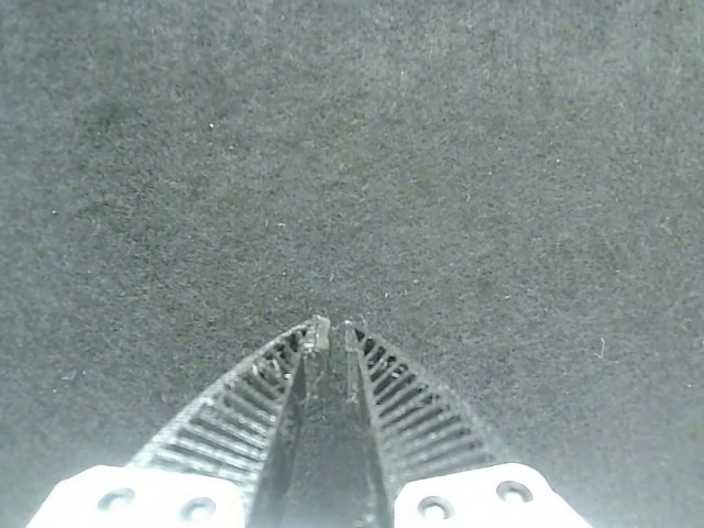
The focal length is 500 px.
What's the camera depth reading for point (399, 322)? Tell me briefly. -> The camera is separated from point (399, 322) by 13.8 cm.
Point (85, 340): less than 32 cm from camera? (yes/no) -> yes
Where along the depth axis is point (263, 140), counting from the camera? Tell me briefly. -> The range from the camera to point (263, 140) is 14.7 cm.
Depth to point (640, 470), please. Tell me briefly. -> Measured from the camera, point (640, 470) is 12.9 cm away.
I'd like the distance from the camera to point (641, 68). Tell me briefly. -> From where the picture was taken, point (641, 68) is about 14.2 cm away.
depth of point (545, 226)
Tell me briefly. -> The camera sees point (545, 226) at a depth of 13.9 cm.
